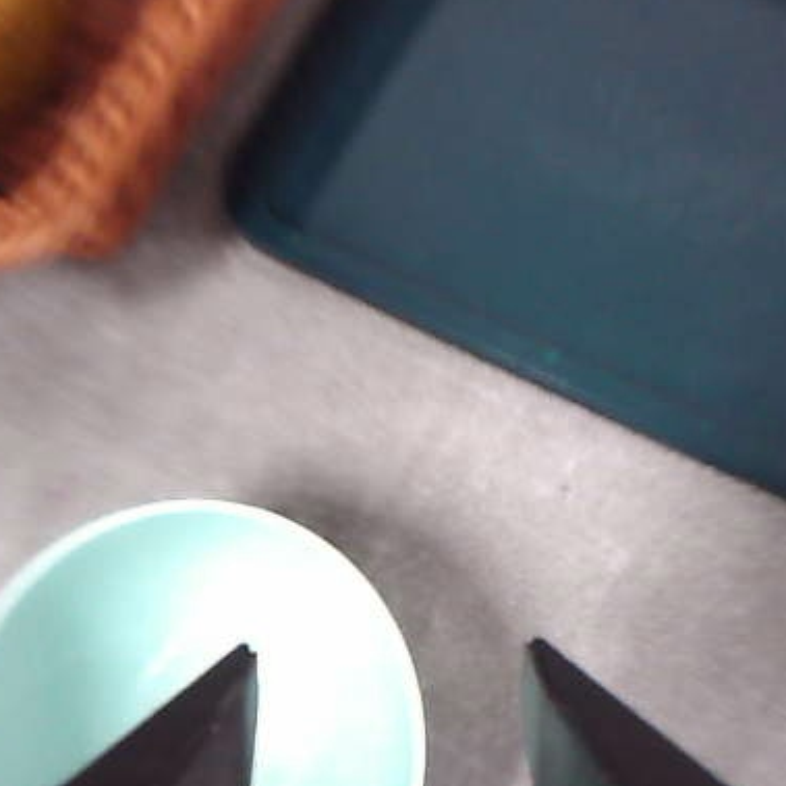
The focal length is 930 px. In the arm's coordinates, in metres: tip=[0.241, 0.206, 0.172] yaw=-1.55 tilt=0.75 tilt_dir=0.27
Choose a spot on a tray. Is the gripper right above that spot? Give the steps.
Tray: at (660, 227)
Going straight down, the gripper lands at: (502, 736)
Offset right in the image ≈ 0.055 m
Offset up in the image ≈ 0.151 m
Image right, in the arm's axes = (cos(yaw), sin(yaw)) = (cos(-1.55), sin(-1.55)) = (0.021, -1.000)
Image up, in the arm's axes = (-sin(yaw), cos(yaw)) = (1.000, 0.021)
Move = offset right · image right + offset up · image up = 0.055 · (0.021, -1.000) + 0.151 · (1.000, 0.021) = (0.152, -0.052) m
New position = tip + move = (0.241, 0.206) + (0.152, -0.052) = (0.393, 0.154) m
Distance to move = √(0.152² + (-0.052)²) = 0.161 m
Lined up (within 0.02 m)? 0.161 ≥ 0.02, so no
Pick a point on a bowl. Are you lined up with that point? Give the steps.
Bowl: at (121, 639)
Going straight down, the gripper lands at: (502, 736)
Offset right in the image ≈ -0.104 m
Offset up in the image ≈ 0.025 m
Image right, in the arm's axes = (cos(yaw), sin(yaw)) = (cos(-1.55), sin(-1.55)) = (0.021, -1.000)
Image up, in the arm's axes = (-sin(yaw), cos(yaw)) = (1.000, 0.021)
Move = offset right · image right + offset up · image up = -0.104 · (0.021, -1.000) + 0.025 · (1.000, 0.021) = (0.023, 0.105) m
New position = tip + move = (0.241, 0.206) + (0.023, 0.105) = (0.264, 0.311) m
Distance to move = √(0.023² + 0.105²) = 0.107 m
Lined up (within 0.02 m)? 0.107 ≥ 0.02, so no
